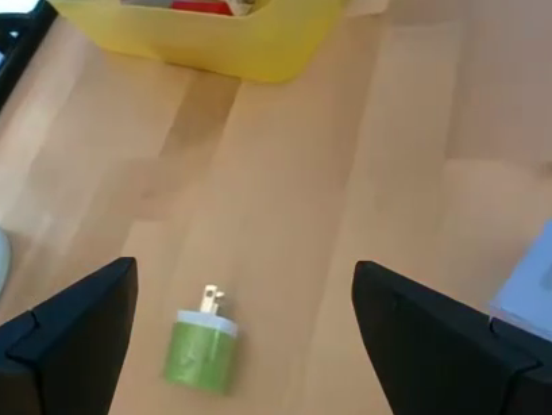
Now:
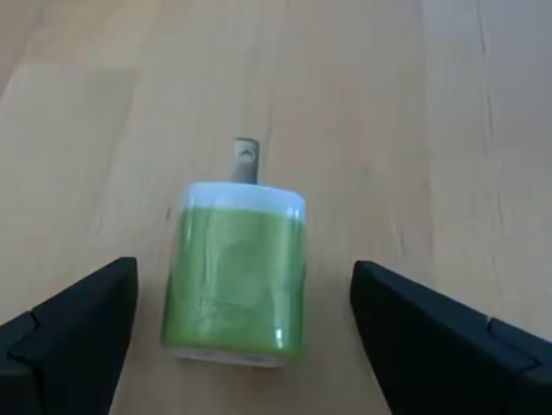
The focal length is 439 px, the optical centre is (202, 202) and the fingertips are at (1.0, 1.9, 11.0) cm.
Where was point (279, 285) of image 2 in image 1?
[208, 361]
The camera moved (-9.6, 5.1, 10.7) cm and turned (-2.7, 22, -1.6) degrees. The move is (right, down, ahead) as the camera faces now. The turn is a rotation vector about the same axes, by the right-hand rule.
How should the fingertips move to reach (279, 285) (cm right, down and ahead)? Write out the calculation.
Same point in image 1: (208, 361)
Lens distortion: small
With the camera's turn undone = (208, 361) rotated by (2.7, -22, 1.6) degrees = (28, 346)
Shift in x = 28 - 279 = -251 px
Pixels from centre = 28 - 202 = -174 px
Depth = (focal length * move right - pixels from centre * move ahead) / shift = (439 * (-9.6) - (-174) * 10.7) / (-251) = (-4214.4 - (-1861.8)) / (-251) = -2352.6 / (-251) = 9.4 cm
Right of the camera = (x - centre x) * depth / focal length = (279 - 202) * 9.4 / 439 = 1.6 cm
Down from the camera = (y - centre y) * depth / focal length = (285 - 202) * 9.4 / 439 = 1.8 cm
Offset = (right, down, depth) - fingertips = (1.6, 1.8, 9.4) - (1.0, 1.9, 11.0) = (0.6, -0.1, -1.6) cm
Between the fingers? yes
